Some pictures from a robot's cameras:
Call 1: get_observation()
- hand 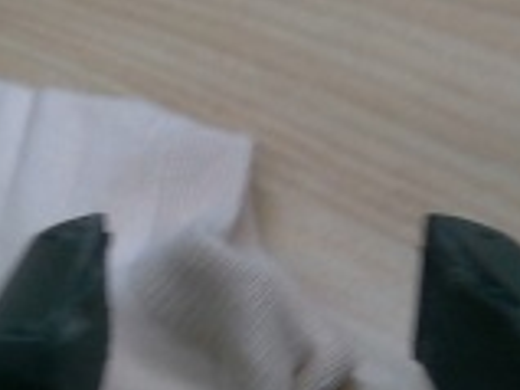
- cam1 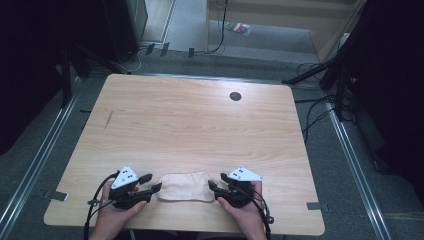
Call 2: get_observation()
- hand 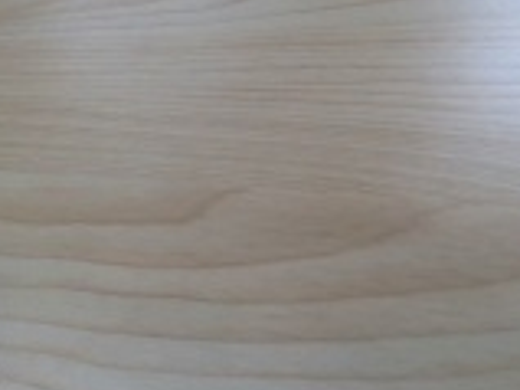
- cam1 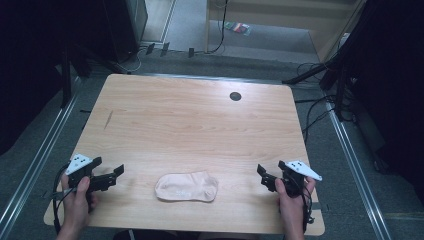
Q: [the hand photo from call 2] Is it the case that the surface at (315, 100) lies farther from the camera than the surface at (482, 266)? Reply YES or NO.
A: YES
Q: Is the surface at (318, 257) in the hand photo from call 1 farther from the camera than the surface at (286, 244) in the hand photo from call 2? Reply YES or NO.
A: NO
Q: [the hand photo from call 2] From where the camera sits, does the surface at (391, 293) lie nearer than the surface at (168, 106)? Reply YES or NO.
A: YES
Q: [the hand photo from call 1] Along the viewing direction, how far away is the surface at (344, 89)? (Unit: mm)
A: 166
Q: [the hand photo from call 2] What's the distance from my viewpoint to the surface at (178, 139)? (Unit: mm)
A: 208
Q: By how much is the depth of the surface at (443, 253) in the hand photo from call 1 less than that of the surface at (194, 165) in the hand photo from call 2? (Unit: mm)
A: 108
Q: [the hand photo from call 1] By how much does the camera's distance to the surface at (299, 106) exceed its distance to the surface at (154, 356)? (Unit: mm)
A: 45
